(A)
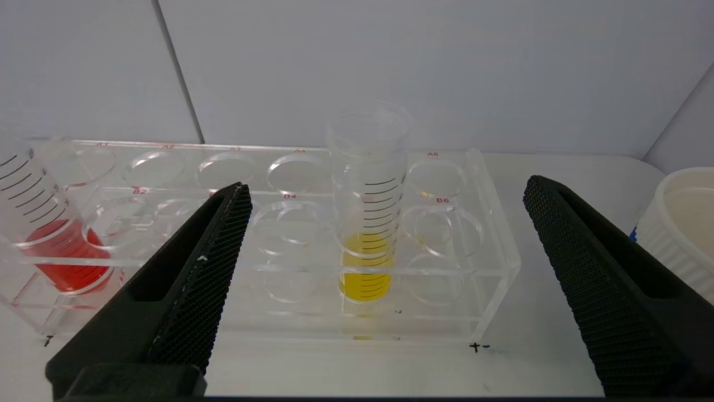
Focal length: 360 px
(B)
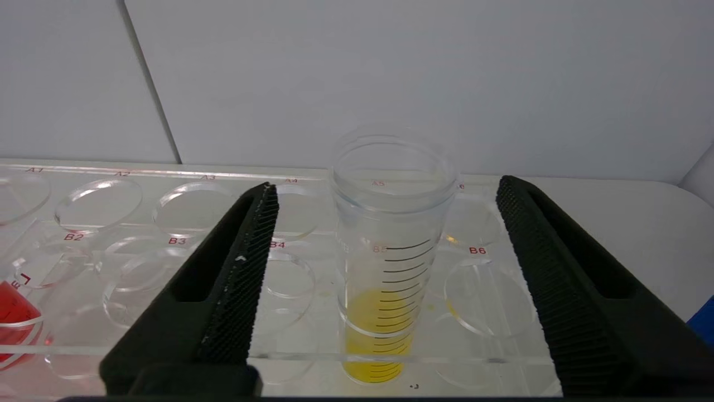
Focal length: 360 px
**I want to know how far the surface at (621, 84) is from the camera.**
about 0.235 metres

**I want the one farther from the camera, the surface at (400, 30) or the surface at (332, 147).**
the surface at (332, 147)

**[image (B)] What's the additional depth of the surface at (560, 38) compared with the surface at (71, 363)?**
about 0.059 metres

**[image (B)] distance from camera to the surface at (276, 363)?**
about 0.164 metres

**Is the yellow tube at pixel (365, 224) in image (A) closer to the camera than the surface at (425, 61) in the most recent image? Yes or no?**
yes

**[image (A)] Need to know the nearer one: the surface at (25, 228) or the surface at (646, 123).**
the surface at (25, 228)

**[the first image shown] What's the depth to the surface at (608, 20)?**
about 0.247 metres

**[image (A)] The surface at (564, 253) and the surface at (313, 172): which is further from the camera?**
the surface at (313, 172)

